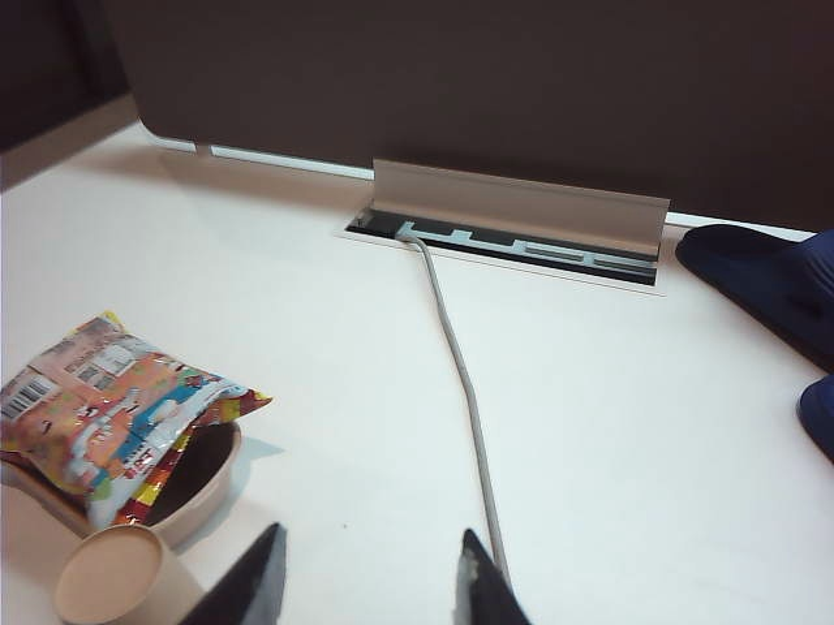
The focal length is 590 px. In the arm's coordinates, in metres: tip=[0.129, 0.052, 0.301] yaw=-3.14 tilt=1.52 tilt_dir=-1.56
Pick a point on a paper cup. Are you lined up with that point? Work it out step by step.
Paper cup: pixel (111, 576)
Going straight down, the gripper lands: below the picture
Offset right in the picture ≈ -0.161 m
Offset up in the picture ≈ 0.107 m
Picture right, in the arm's axes = (cos(yaw), sin(yaw)) = (cos(-3.14), sin(-3.14)) = (-1.000, -0.002)
Picture up, in the arm's axes = (-sin(yaw), cos(yaw)) = (0.002, -1.000)
Move = offset right · picture right + offset up · picture up = -0.161 · (-1.000, -0.002) + 0.107 · (0.002, -1.000) = (0.161, -0.107) m
Target = tip + move = (0.129, 0.052) + (0.161, -0.107) = (0.290, -0.055) m
Length of the move = √(0.161² + (-0.107)²) = 0.193 m
Lined up (within 0.02 m)? 0.193 ≥ 0.02, so no
